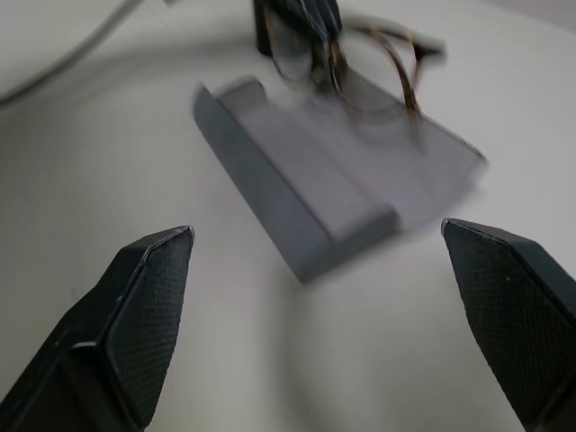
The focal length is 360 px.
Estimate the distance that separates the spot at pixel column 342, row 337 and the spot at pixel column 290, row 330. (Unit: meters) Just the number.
0.023

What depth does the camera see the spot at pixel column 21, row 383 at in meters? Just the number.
0.052

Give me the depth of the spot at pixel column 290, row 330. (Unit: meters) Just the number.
0.157

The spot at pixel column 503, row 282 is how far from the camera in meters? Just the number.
0.073

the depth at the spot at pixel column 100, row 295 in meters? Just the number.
0.063

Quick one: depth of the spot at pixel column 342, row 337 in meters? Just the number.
0.154

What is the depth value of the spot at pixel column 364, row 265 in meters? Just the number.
0.181

